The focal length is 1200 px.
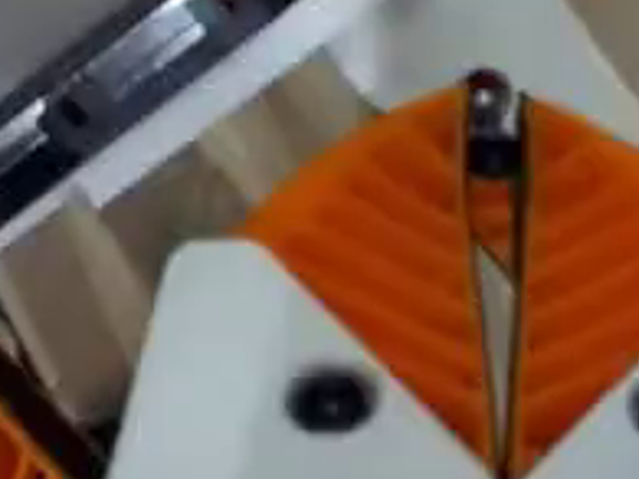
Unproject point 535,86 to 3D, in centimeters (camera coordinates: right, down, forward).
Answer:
(3.9, -2.8, 21.4)

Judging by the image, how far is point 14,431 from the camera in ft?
0.808

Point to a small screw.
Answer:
(483, 109)

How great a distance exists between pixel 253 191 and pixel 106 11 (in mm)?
215

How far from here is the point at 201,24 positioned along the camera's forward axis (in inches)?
7.79

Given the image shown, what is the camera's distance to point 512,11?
0.210m

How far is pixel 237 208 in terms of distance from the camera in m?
0.418

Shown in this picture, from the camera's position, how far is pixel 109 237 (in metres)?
0.427

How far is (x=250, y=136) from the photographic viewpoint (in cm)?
40.6

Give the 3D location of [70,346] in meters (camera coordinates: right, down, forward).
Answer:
(-0.086, 0.036, 0.444)

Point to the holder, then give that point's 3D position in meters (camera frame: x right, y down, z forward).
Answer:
[80,103], at (-0.039, -0.023, 0.202)

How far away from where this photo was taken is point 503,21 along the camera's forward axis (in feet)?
0.690

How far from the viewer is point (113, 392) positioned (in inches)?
17.69
